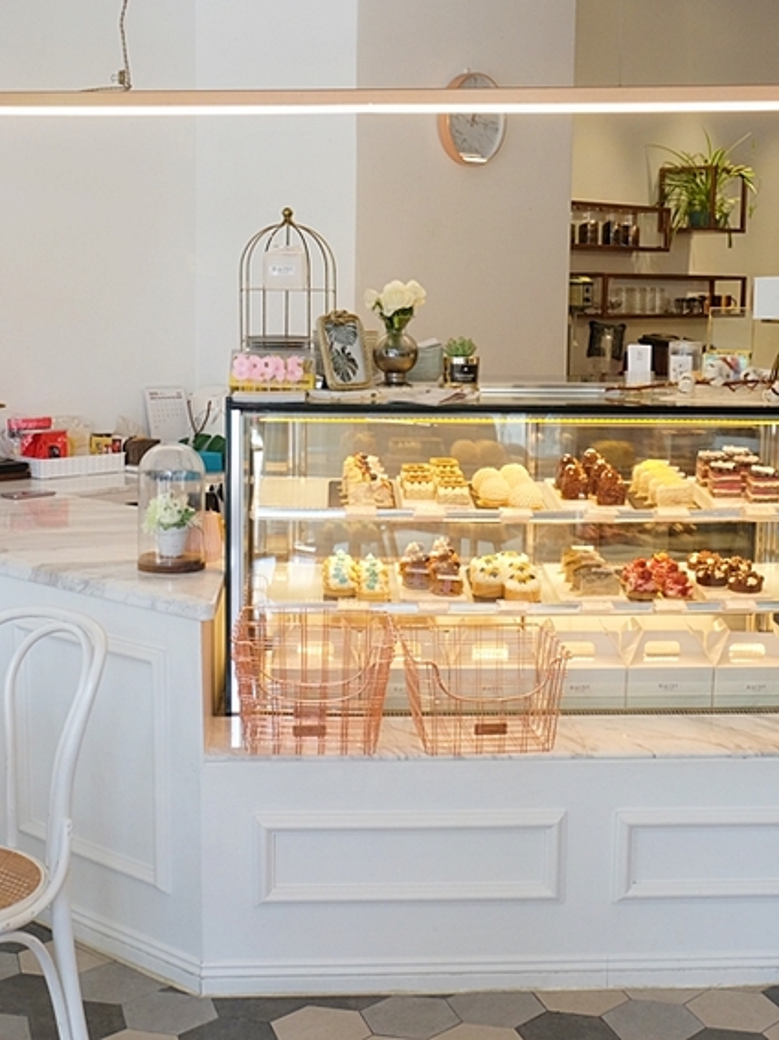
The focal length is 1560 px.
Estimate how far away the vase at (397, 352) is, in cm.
398.3
